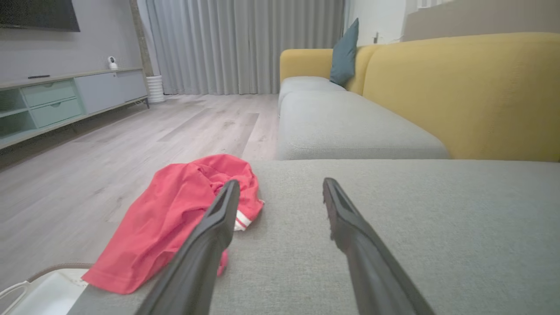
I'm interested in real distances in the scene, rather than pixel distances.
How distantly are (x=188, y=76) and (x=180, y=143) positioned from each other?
8.268 ft

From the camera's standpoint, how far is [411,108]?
96.5 centimetres

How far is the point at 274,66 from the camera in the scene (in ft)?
11.595

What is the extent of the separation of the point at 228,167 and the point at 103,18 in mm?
3207

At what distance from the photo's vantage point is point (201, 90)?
3.708 meters

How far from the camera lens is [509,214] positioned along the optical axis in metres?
0.306

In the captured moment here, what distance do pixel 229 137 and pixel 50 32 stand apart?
1.893m

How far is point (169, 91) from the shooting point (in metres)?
3.718

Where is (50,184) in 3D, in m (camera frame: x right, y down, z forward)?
(-1.264, 0.099, 1.120)

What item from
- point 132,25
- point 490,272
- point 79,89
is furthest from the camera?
point 132,25

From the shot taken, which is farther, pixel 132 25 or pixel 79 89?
pixel 132 25

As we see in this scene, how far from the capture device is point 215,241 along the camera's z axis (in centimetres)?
7.5

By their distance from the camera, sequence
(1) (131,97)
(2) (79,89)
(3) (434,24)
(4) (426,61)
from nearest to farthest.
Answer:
(4) (426,61)
(3) (434,24)
(2) (79,89)
(1) (131,97)

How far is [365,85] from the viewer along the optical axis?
154.4cm

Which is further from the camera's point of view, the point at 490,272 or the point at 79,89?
the point at 79,89

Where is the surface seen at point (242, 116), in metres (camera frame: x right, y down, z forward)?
(-0.413, -0.552, 2.348)

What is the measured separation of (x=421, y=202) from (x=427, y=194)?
3.3 cm

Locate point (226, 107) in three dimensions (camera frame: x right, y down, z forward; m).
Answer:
(-0.679, -0.752, 2.719)

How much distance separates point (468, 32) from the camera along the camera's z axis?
0.997 meters

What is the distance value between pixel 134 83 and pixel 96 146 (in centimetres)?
117.3

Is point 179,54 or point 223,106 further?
point 179,54

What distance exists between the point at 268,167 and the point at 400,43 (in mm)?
1256

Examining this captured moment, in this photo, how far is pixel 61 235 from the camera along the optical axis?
792mm
